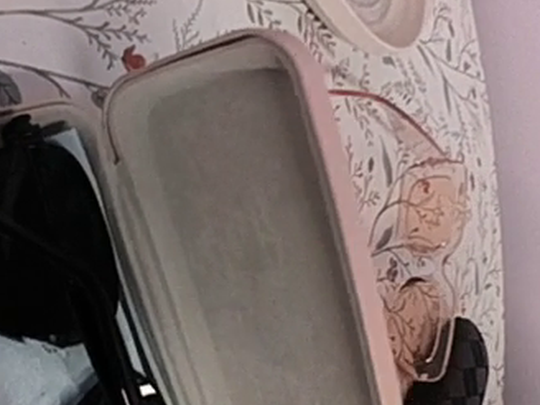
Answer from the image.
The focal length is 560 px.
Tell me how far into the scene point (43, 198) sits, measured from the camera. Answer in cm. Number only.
13.6
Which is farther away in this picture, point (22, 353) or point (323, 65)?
point (323, 65)
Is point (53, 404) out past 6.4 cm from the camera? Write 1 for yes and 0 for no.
1
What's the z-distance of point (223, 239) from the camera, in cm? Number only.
15.4
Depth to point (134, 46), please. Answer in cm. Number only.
19.4
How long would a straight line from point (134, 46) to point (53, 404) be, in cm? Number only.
12.5
